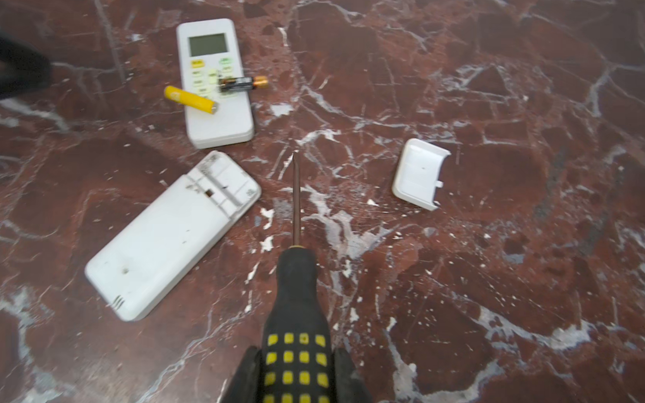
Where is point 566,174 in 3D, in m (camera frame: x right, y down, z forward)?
(0.223, -0.023, 0.272)

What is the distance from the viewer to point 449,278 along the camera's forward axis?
21.8 centimetres

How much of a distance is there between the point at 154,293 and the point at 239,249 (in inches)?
2.56

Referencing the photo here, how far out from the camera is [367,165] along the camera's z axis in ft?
0.801

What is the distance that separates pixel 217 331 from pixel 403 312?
13.8cm

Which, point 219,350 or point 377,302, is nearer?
point 219,350

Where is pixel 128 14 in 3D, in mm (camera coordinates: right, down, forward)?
(-213, -192, 269)

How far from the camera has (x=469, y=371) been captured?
196 millimetres

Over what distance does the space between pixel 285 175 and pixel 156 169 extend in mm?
111

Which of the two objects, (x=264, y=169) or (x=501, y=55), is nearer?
(x=264, y=169)

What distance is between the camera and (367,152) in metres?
0.249

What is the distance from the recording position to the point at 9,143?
200mm

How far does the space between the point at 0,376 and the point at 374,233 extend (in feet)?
0.914

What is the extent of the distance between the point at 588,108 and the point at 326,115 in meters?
0.273

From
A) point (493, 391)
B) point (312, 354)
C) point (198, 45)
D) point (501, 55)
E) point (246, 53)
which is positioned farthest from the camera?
point (501, 55)

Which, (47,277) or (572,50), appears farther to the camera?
(572,50)

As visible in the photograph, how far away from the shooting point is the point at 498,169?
0.863 feet

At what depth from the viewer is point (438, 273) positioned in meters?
0.218

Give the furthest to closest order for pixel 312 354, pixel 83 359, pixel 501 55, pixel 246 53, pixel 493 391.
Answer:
1. pixel 501 55
2. pixel 246 53
3. pixel 493 391
4. pixel 83 359
5. pixel 312 354

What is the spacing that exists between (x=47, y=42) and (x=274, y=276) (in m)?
0.323

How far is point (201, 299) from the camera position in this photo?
18.3cm

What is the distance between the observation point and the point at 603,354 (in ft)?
0.709

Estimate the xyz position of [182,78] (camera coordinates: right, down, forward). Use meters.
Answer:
(-0.129, -0.105, 0.230)
